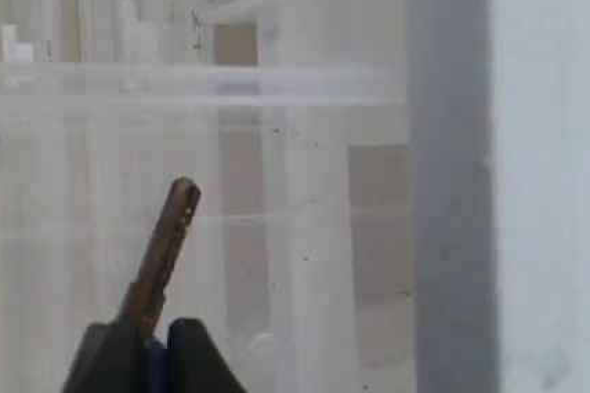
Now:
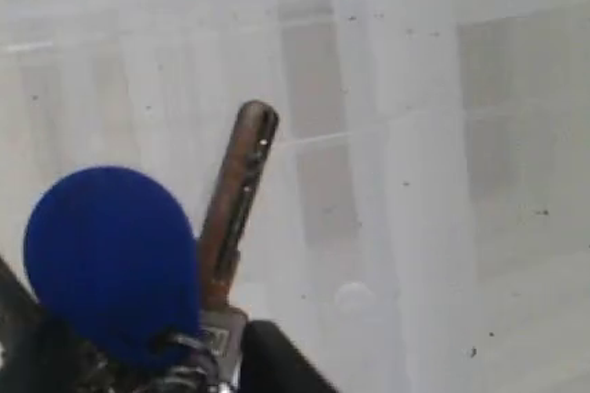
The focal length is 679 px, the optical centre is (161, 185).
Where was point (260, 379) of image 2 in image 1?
on the gripper
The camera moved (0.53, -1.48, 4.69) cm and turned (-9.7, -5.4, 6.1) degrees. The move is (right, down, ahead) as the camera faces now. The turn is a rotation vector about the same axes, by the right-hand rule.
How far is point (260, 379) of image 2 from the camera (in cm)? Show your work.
In image 1: it moves with the camera, so can't triangulate
Depth by eye ≈ 9.9 cm
